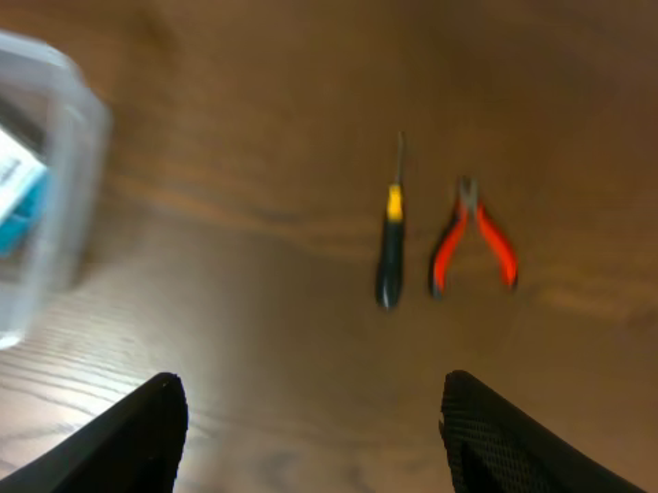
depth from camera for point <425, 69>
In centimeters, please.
38.3 centimeters
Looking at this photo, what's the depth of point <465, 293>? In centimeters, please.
40.5 centimeters
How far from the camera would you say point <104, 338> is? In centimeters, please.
36.1 centimeters
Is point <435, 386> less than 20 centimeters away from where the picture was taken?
nope
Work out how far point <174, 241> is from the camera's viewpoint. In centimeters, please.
36.3 centimeters
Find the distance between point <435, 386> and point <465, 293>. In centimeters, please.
8.9 centimeters
